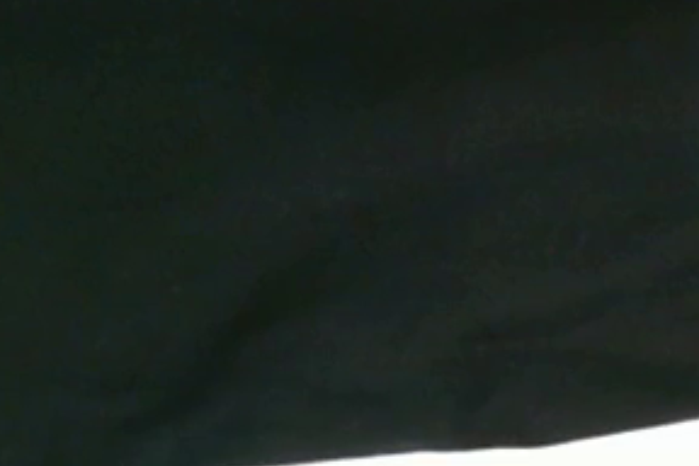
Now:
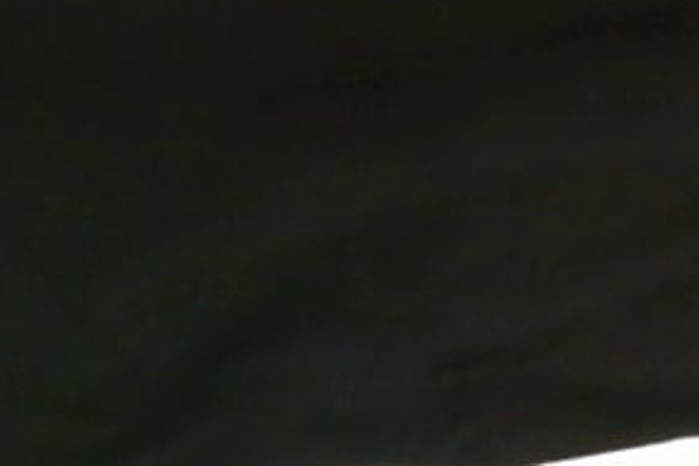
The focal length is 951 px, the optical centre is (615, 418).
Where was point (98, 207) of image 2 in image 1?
[123, 167]
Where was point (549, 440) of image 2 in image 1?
[581, 416]
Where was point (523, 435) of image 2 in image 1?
[554, 411]
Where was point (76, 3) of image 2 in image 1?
out of view
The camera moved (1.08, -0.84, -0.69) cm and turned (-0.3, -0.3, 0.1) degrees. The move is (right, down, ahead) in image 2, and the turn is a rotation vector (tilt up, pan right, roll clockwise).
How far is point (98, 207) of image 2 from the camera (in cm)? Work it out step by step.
Match in image 1: (123, 167)
Lens distortion: small
Without the rotation = (123, 167) rotated by (0.3, 0.3, -0.1) degrees = (128, 163)
Parallax in y = 163 - 207 = -44 px
Pixels from centre = 163 - 418 = -255 px
Depth = (focal length × move down - pixels from centre × move ahead) / parallax = (951 × (-0.84) - (-255) × (-0.69)) / (-44) = (-798.84 - 175.95) / (-44) = -974.79 / (-44) = 22.2 cm
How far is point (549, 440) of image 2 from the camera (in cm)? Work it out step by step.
Match in image 1: (581, 416)
Lens distortion: small
Without the rotation = (581, 416) rotated by (0.3, 0.3, -0.1) degrees = (586, 411)
Parallax in x = 586 - 549 = 37 px
Pixels from centre = 586 - 615 = -29 px
Depth = (focal length × move right - pixels from centre × move ahead) / parallax = (951 × 1.08 - (-29) × (-0.69)) / 37 = (1027.08 - 20.01) / 37 = 1007.07 / 37 = 27.2 cm
